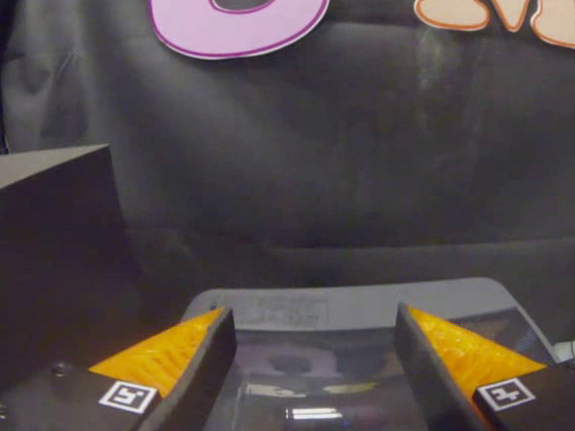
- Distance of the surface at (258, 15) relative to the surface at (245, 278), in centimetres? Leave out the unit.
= 46.3
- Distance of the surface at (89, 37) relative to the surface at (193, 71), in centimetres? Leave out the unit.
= 21.9
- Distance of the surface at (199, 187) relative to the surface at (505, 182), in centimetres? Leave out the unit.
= 47.2
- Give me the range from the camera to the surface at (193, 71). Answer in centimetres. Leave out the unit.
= 40.8
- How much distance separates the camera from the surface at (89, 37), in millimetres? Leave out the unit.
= 391
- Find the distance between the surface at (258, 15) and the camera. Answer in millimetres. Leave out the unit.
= 350
